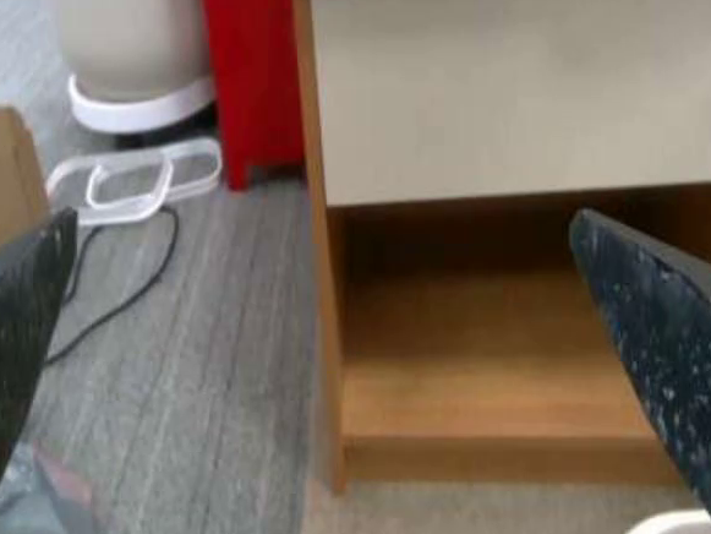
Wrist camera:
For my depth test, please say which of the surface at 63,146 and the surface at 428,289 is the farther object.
the surface at 63,146
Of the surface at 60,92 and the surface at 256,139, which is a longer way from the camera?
the surface at 60,92
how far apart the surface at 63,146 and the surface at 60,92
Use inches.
approximately 10.0 inches
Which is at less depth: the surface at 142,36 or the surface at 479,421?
the surface at 479,421
